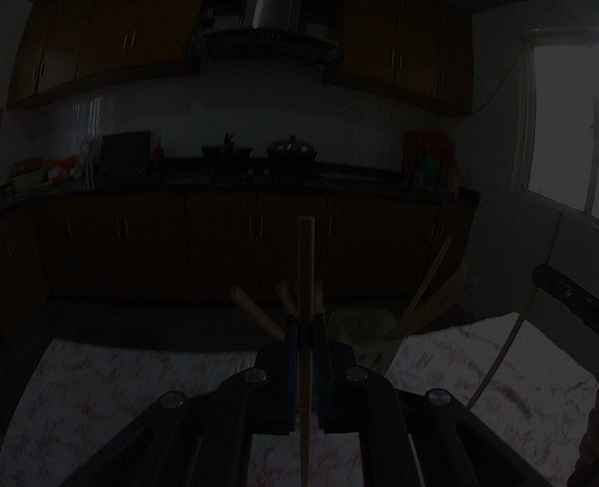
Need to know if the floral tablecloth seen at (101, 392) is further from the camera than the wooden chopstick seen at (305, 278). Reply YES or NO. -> YES.
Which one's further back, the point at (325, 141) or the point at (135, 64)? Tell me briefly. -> Looks like the point at (325, 141).
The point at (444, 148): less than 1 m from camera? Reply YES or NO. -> NO.
